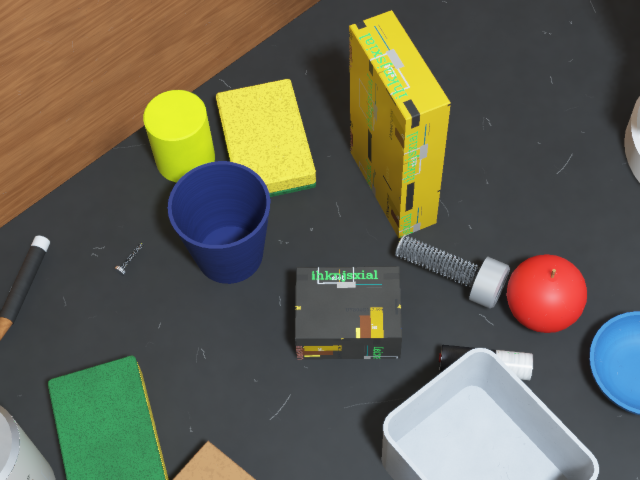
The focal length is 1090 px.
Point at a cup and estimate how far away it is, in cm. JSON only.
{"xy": [222, 219], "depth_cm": 91.5}
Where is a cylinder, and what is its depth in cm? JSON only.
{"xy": [178, 133], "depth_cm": 89.6}
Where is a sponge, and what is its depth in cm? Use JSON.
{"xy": [268, 135], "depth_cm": 94.3}
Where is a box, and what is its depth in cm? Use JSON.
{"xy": [396, 122], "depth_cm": 79.3}
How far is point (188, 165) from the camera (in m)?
0.927
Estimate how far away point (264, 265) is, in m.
0.908
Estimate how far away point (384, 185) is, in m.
0.893
